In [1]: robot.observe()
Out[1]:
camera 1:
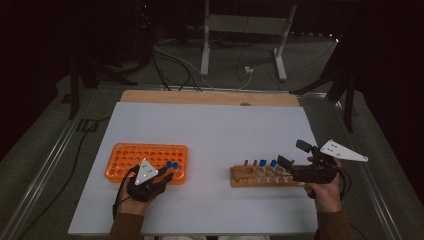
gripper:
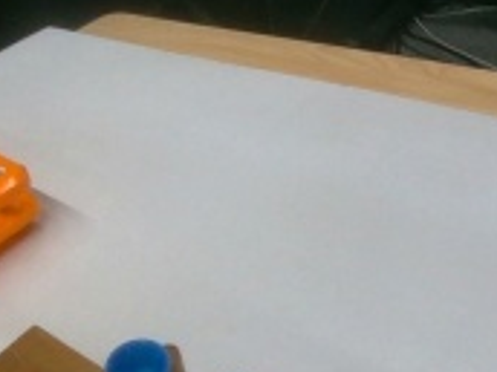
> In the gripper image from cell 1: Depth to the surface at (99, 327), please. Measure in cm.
I'd say 34 cm.
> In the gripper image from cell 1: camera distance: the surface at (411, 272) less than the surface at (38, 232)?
yes
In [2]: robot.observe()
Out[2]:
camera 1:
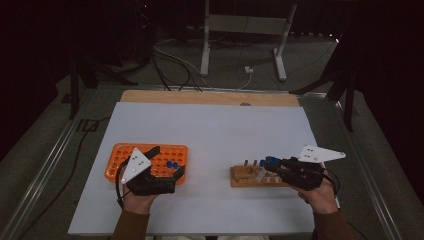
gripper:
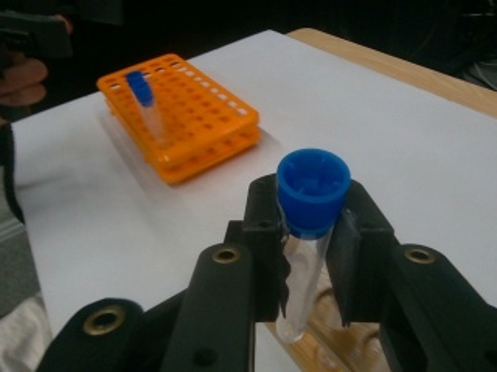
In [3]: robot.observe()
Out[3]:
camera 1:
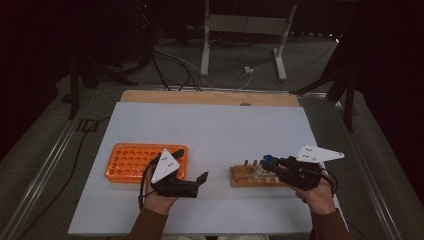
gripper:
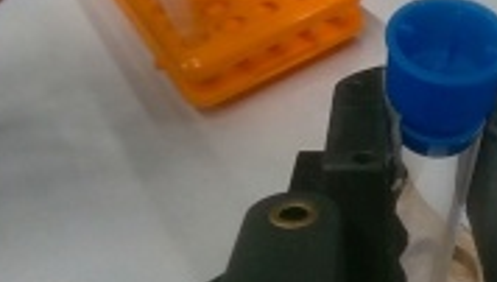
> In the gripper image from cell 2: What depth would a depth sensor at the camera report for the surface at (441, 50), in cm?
Depth: 144 cm.
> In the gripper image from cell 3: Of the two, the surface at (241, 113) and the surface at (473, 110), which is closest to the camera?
The surface at (473, 110) is closer.
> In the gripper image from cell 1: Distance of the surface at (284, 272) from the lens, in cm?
Close to 35 cm.
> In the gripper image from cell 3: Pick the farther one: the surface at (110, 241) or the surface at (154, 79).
The surface at (154, 79), I'd say.
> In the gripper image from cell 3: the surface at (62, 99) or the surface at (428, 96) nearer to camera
I'd say the surface at (428, 96).
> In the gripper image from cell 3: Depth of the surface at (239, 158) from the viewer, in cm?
Roughly 35 cm.
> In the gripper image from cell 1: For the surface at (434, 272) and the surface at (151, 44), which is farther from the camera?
The surface at (151, 44), it's more distant.
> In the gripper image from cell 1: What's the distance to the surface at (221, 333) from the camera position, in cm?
It's roughly 33 cm from the lens.
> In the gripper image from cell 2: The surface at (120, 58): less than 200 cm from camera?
yes
